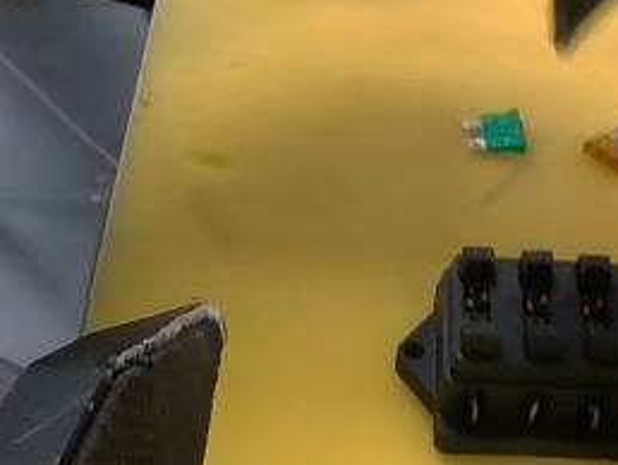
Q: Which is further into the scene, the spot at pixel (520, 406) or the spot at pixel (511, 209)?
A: the spot at pixel (511, 209)
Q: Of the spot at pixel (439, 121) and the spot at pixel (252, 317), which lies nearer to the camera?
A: the spot at pixel (252, 317)
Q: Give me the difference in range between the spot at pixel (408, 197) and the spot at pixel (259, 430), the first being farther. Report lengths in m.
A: approx. 0.054 m
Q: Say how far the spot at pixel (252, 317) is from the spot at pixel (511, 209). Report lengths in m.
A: approx. 0.088 m
